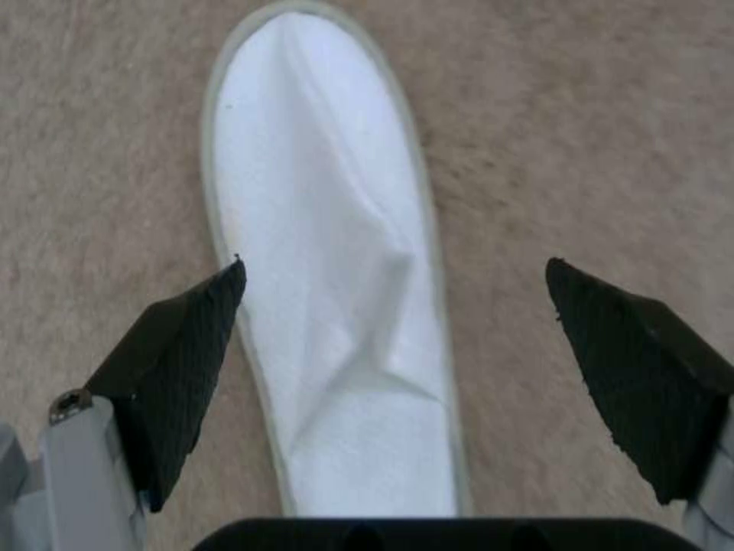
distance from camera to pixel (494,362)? ~19.6 centimetres.
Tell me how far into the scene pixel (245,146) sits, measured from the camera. ~18.9 centimetres.
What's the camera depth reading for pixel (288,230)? ~18.6 centimetres.
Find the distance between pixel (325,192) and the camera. ~18.2 centimetres.
